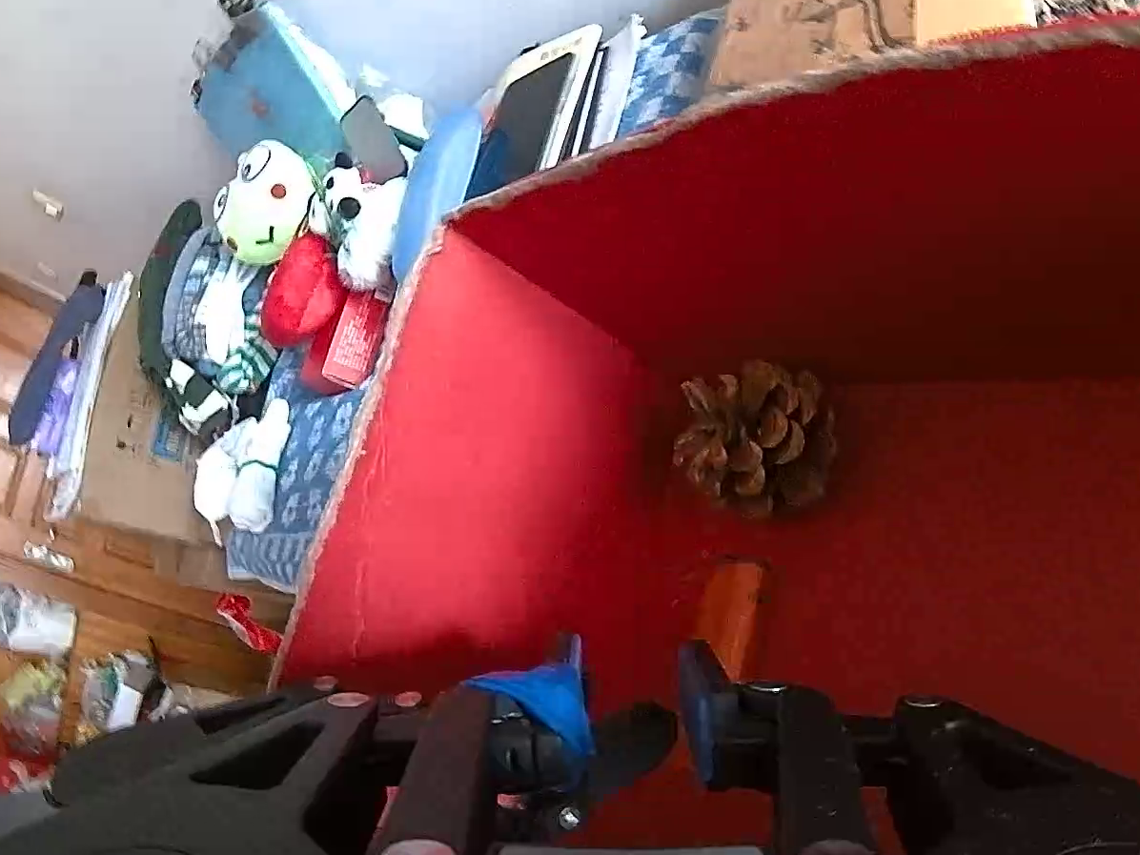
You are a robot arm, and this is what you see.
Given the location of the red brocade box near (x=1081, y=275), what camera-frame translation (left/right, up/down, forward/back) would bring the pine cone near (x=758, y=443) to it? Answer: right: 6.5 cm, up: 3.6 cm, back: 7.2 cm
Check this for me: is the pine cone wider than 2 cm? Answer: yep
